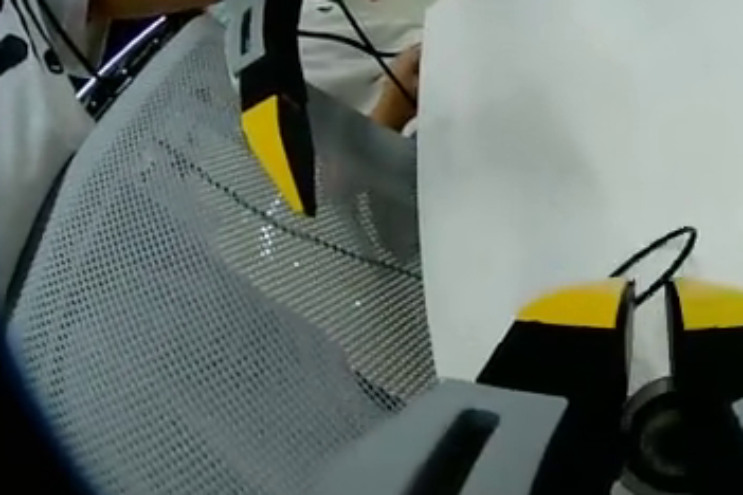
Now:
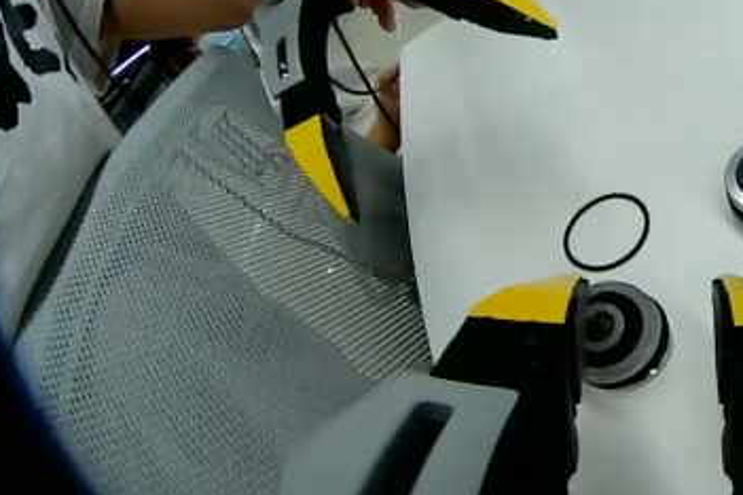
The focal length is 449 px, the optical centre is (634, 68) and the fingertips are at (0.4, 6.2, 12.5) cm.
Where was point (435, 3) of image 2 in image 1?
out of view
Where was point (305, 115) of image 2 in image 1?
[263, 95]
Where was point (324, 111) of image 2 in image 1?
[284, 90]
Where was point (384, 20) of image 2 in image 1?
out of view
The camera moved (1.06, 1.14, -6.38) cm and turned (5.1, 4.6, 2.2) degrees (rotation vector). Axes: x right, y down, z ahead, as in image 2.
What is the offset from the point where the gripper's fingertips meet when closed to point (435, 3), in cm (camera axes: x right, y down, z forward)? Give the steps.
Same point in image 1: out of view, so can't triangulate
Estimated depth ~ 21.2 cm
Right of the camera ~ -10.2 cm
Down from the camera ~ -3.3 cm
Offset = (right, down, depth) - fingertips = (-10.2, -3.3, 21.2) - (0.4, 6.2, 12.5) = (-10.6, -9.5, 8.7) cm
Between the fingers? no
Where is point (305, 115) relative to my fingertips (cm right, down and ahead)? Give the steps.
Same point in image 1: (263, 95)
Lens distortion: too large to triangulate
Estimated depth ~ 15.7 cm
Right of the camera ~ -14.4 cm
Down from the camera ~ 2.0 cm
Offset = (right, down, depth) - fingertips = (-14.4, 2.0, 15.7) - (0.4, 6.2, 12.5) = (-14.8, -4.2, 3.2) cm
Between the fingers? no
